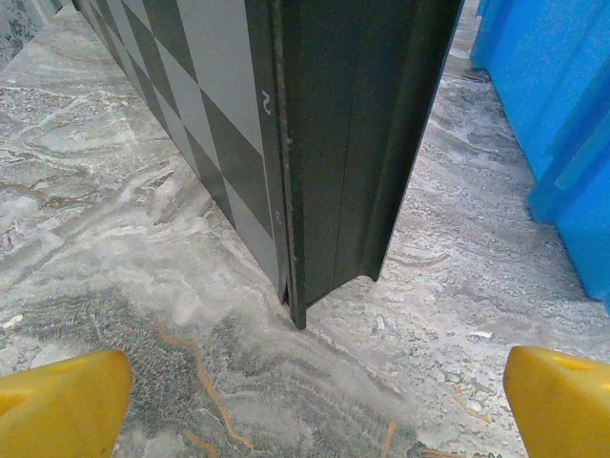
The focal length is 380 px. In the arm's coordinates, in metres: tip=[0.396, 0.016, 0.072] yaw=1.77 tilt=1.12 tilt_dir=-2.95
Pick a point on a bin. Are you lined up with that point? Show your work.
Bin: at (553, 114)
Where the gripper would land, going straight down: (313, 419)
Error right in the picture ≈ 0.115 m
Error up in the picture ≈ 0.124 m
Picture right, in the arm's axes = (cos(yaw), sin(yaw)) = (cos(1.77), sin(1.77)) = (-0.198, 0.980)
Picture up, in the arm's axes = (-sin(yaw), cos(yaw)) = (-0.980, -0.198)
Move = error right · picture right + error up · picture up = 0.115 · (-0.198, 0.980) + 0.124 · (-0.980, -0.198) = (-0.144, 0.088) m
Target = tip + move = (0.396, 0.016) + (-0.144, 0.088) = (0.252, 0.104) m
Distance to move = √((-0.144)² + 0.088²) = 0.169 m
Lined up (within 0.02 m)? 0.169 ≥ 0.02, so no
